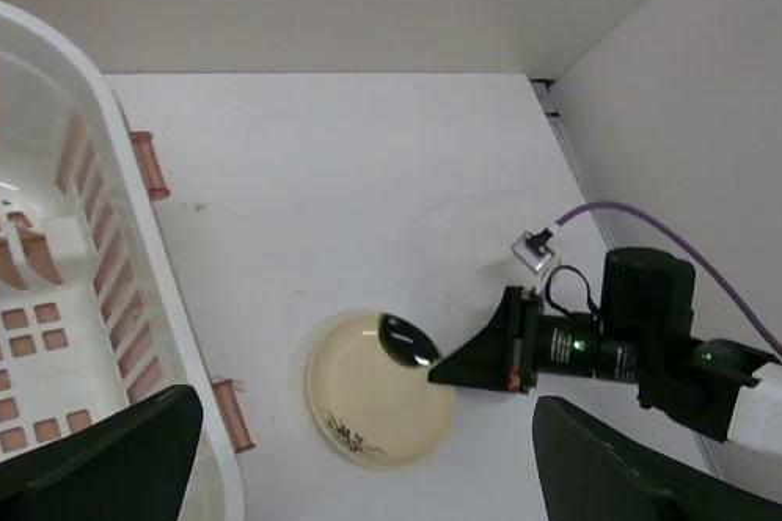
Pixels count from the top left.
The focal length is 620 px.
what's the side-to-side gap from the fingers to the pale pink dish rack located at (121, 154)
157 mm left
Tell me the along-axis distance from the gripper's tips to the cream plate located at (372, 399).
approx. 241 mm
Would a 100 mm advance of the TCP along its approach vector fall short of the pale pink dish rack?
yes
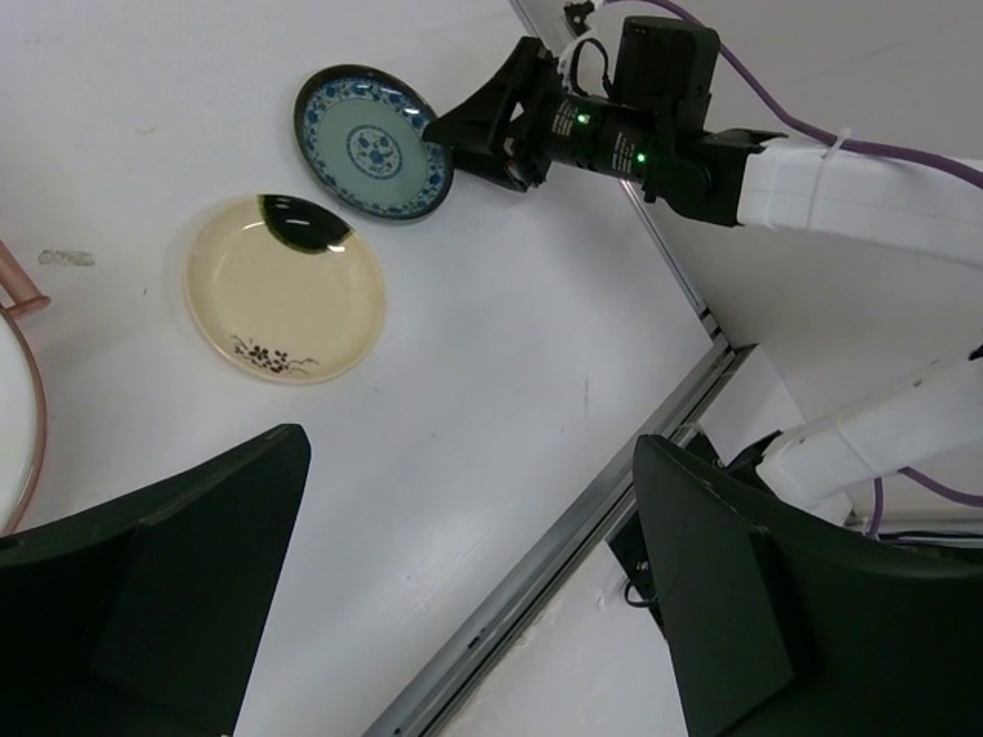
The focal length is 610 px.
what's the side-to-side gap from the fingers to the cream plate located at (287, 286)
155 mm left
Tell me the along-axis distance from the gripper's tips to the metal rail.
approx. 124 mm
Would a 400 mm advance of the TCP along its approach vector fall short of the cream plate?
no
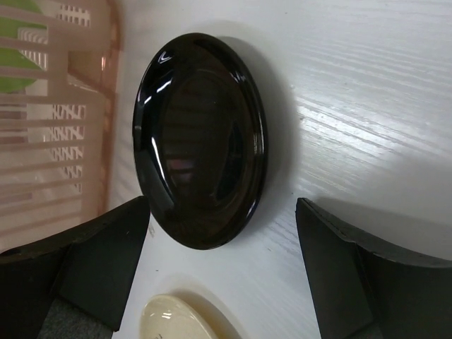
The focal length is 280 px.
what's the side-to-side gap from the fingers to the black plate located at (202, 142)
16 mm left
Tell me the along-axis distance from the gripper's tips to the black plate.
approx. 61 mm
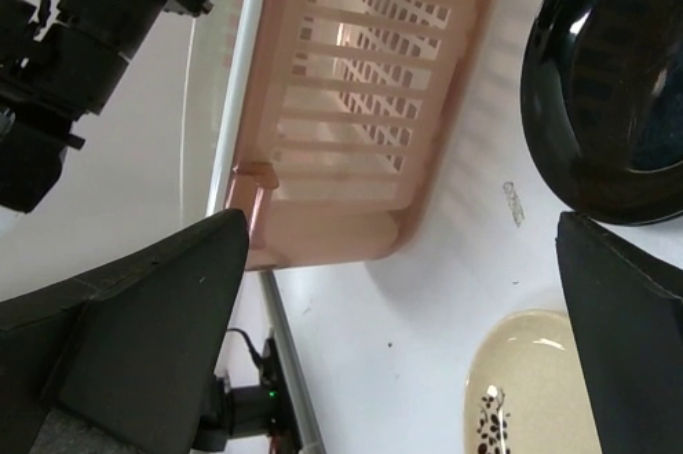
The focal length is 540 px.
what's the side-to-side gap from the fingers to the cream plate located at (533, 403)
68 mm right
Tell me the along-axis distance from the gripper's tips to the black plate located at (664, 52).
approx. 111 mm
